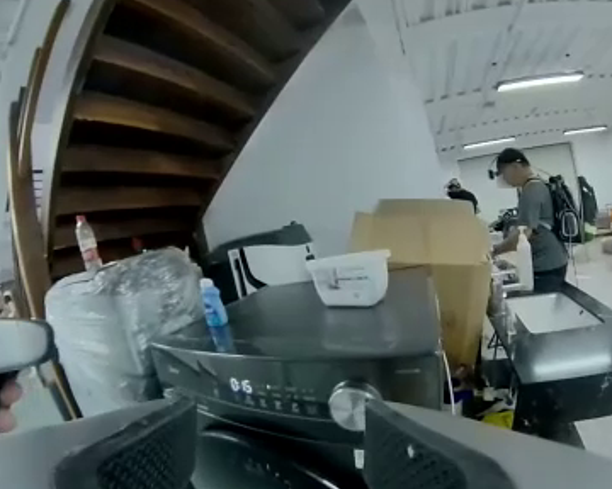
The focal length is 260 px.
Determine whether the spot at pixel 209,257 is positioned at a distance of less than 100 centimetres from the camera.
no
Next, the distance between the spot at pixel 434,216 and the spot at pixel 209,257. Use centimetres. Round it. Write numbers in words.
one hundred twenty-one centimetres
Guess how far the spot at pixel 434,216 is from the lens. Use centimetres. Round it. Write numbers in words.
one hundred four centimetres
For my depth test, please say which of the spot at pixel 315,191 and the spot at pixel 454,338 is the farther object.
the spot at pixel 315,191
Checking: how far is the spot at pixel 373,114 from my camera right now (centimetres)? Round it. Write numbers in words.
one hundred sixty-two centimetres
